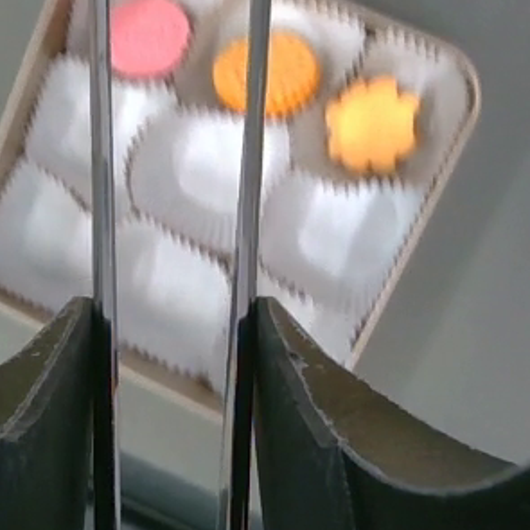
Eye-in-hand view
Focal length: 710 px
Would it be false to say the pink cookie at pixel (148, 24) is to the left of the scalloped orange cookie at pixel (371, 119) from the camera's view?
no
After a quarter turn clockwise, is the scalloped orange cookie at pixel (371, 119) above or below the pink cookie at pixel (148, 24)?
below
If the image is revealed gradually from the bottom up, which of the scalloped orange cookie at pixel (371, 119) or the pink cookie at pixel (148, 24) appears last?
the pink cookie
